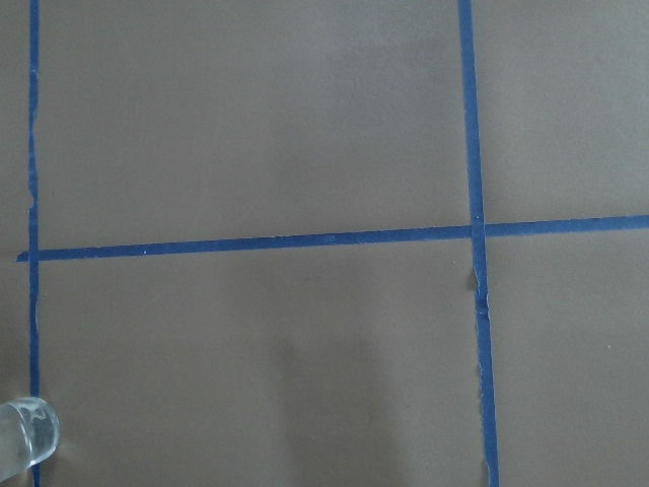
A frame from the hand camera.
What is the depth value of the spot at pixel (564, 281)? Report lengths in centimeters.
36.7 cm
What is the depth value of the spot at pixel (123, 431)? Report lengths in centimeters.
41.8 cm
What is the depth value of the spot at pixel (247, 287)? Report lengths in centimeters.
40.6 cm
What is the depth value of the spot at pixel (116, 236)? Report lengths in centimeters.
42.8 cm
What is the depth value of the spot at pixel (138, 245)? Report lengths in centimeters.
42.4 cm
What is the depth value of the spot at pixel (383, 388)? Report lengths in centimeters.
38.5 cm
